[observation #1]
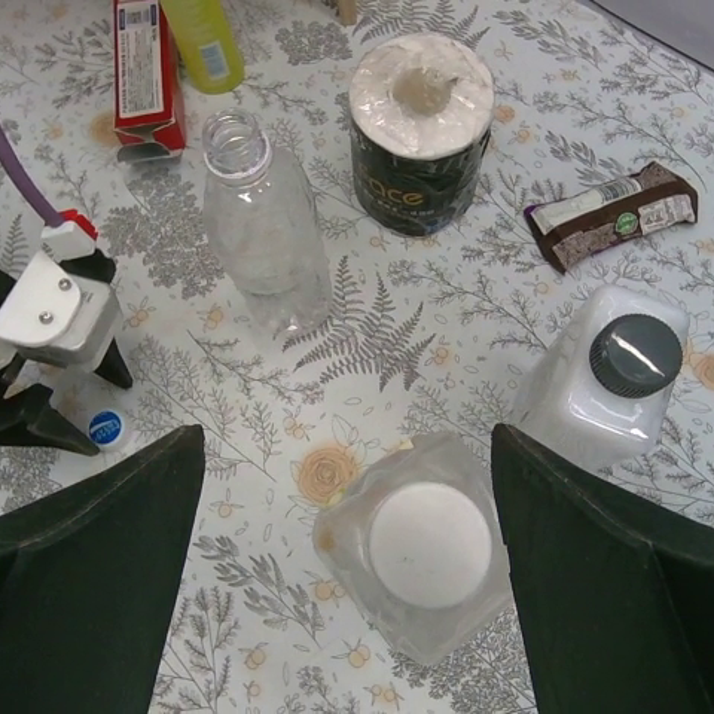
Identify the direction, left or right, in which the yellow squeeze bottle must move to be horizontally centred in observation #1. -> right
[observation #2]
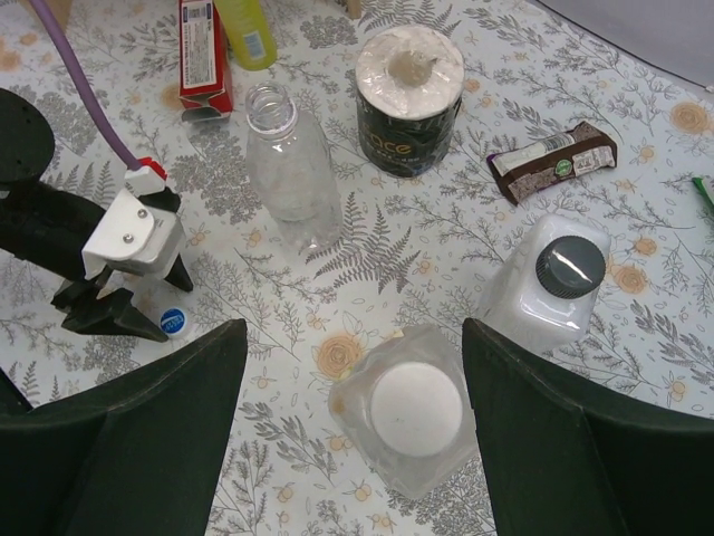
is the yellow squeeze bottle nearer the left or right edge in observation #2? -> left
